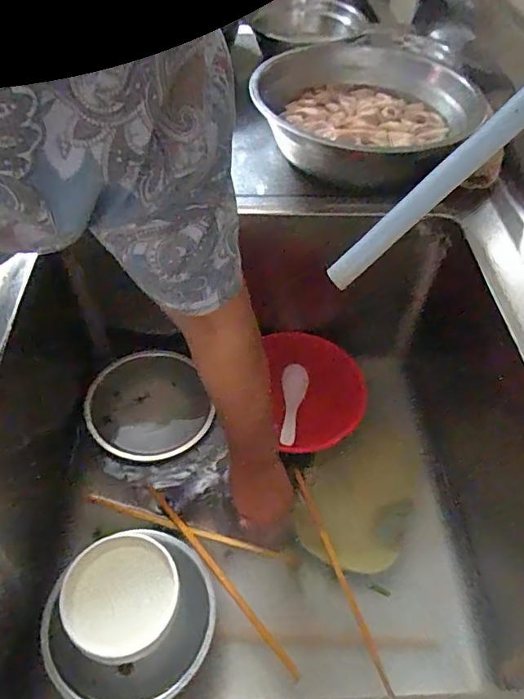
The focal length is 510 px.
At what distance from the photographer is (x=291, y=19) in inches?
33.74

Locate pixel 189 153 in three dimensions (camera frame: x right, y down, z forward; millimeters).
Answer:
(-38, -103, 265)

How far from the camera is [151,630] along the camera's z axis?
486mm

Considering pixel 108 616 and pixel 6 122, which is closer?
pixel 6 122

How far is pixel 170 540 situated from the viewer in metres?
0.56

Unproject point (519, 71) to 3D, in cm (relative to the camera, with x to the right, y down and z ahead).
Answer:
(32.5, -35.1, 64.0)

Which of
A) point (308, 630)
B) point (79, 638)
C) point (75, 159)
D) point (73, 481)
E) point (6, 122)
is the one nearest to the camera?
point (6, 122)

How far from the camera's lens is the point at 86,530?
58.7 centimetres

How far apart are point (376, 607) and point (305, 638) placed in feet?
0.33

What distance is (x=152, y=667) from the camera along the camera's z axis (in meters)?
0.48

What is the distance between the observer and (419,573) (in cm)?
58.9

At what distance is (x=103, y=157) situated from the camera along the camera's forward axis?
0.24m

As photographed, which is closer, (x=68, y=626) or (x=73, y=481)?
(x=68, y=626)

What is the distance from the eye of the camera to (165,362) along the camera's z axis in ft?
2.29

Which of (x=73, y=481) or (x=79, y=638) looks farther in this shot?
(x=73, y=481)

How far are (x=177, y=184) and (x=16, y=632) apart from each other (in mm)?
479

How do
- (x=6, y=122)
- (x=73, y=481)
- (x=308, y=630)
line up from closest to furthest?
1. (x=6, y=122)
2. (x=308, y=630)
3. (x=73, y=481)

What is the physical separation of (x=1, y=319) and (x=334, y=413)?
0.45 meters

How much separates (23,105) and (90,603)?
17.89 inches

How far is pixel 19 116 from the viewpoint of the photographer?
0.694ft

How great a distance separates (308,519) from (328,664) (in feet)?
0.48

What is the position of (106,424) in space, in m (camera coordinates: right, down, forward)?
(-0.201, 0.097, 0.655)

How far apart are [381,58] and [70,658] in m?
0.81
